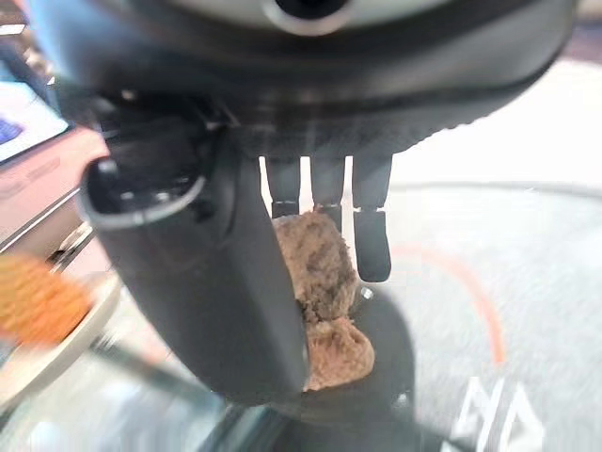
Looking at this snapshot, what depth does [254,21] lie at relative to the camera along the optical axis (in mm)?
41

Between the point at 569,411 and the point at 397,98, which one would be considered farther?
the point at 569,411

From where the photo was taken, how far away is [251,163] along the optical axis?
0.062 m

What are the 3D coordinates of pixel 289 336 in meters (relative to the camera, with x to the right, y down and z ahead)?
(-0.003, 0.027, 0.076)

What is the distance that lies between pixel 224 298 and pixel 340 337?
59 mm

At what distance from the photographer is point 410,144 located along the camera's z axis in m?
0.071

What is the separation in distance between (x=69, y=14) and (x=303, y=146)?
45mm

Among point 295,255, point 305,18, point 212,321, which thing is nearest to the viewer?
point 305,18

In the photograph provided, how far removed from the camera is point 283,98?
5.1 centimetres

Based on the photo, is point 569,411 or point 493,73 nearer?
point 493,73

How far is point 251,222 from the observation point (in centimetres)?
6.1

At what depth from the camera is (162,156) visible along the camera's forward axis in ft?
0.169

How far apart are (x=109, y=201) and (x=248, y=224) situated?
26mm

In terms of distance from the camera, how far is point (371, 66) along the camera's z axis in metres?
0.046

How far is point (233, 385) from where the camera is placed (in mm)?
79

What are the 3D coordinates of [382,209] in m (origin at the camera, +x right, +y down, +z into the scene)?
(0.037, -0.011, 0.126)

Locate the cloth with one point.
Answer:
(324, 282)
